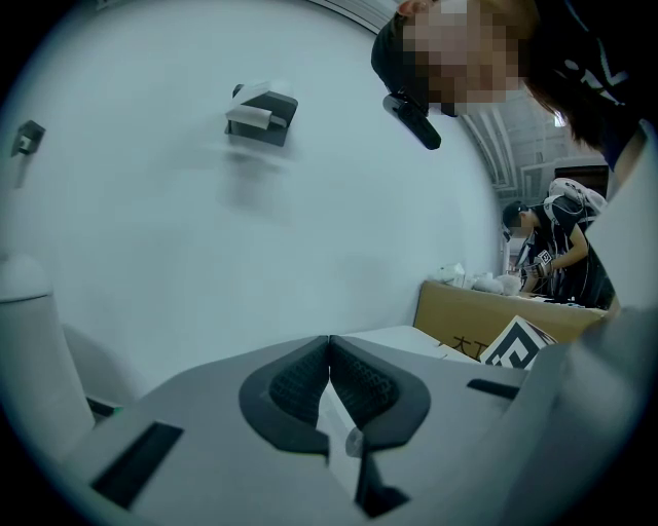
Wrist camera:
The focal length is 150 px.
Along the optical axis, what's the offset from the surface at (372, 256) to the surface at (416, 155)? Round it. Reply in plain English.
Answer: I'd say 9 cm.
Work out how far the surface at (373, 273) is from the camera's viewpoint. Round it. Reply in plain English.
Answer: Roughly 58 cm from the viewpoint.
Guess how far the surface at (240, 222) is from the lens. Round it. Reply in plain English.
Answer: Around 37 cm.
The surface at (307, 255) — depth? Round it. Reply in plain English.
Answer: 46 cm from the camera.
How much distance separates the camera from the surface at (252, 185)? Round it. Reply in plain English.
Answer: It's about 38 cm away.
